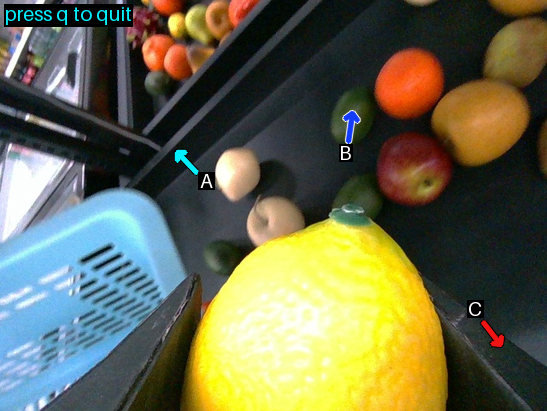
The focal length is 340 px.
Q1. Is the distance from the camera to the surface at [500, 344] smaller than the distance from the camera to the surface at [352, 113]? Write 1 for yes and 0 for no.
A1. 1

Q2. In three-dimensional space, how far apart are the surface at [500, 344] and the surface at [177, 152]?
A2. 70.2 centimetres.

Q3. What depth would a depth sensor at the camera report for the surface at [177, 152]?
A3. 70.8 centimetres.

